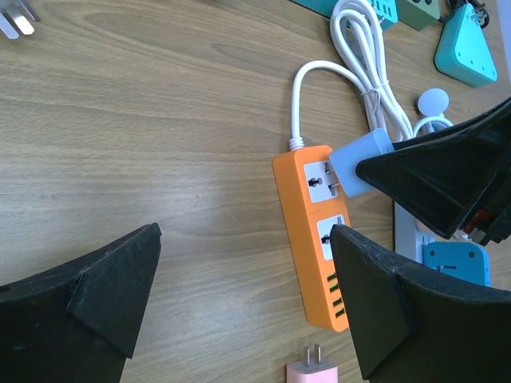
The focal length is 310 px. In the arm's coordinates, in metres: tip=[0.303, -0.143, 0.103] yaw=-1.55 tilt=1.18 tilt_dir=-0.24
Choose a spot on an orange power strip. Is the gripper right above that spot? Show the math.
Orange power strip: pixel (311, 195)
Spot straight below the gripper: (181, 241)
Gap right in the image ≈ 0.099 m
Gap up in the image ≈ 0.040 m
Image right, in the arm's axes = (cos(yaw), sin(yaw)) = (cos(-1.55), sin(-1.55)) = (0.021, -1.000)
Image up, in the arm's axes = (-sin(yaw), cos(yaw)) = (1.000, 0.021)
Move = gap right * image right + gap up * image up = 0.099 * (0.021, -1.000) + 0.040 * (1.000, 0.021) = (0.042, -0.098) m
Target = tip + move = (0.303, -0.143) + (0.042, -0.098) = (0.345, -0.241) m
Distance to move = sqrt(0.042^2 + (-0.098)^2) = 0.107 m
Lined up (within 0.02 m)? 0.107 >= 0.02, so no
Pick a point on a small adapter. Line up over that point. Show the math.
Small adapter: pixel (320, 371)
Spot straight below the gripper: (181, 241)
Gap right in the image ≈ 0.112 m
Gap up in the image ≈ -0.100 m
Image right, in the arm's axes = (cos(yaw), sin(yaw)) = (cos(-1.55), sin(-1.55)) = (0.021, -1.000)
Image up, in the arm's axes = (-sin(yaw), cos(yaw)) = (1.000, 0.021)
Move = gap right * image right + gap up * image up = 0.112 * (0.021, -1.000) + (-0.100) * (1.000, 0.021) = (-0.098, -0.114) m
Target = tip + move = (0.303, -0.143) + (-0.098, -0.114) = (0.205, -0.257) m
Distance to move = sqrt((-0.098)^2 + (-0.114)^2) = 0.150 m
Lined up before the move (within 0.02 m)? 0.150 >= 0.02, so no
